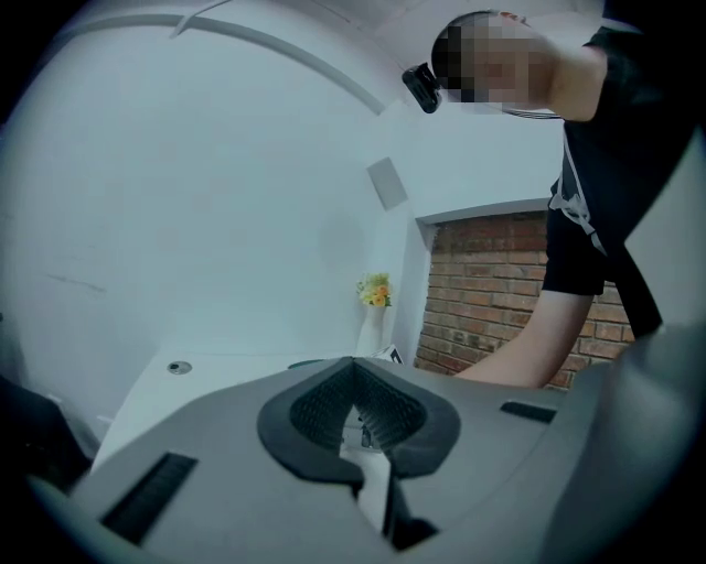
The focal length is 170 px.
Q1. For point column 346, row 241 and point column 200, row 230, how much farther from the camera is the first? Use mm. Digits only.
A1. 299

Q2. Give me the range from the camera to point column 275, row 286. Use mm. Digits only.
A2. 543

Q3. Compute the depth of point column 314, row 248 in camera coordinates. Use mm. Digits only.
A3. 613

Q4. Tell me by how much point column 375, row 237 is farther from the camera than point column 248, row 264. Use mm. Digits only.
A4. 277

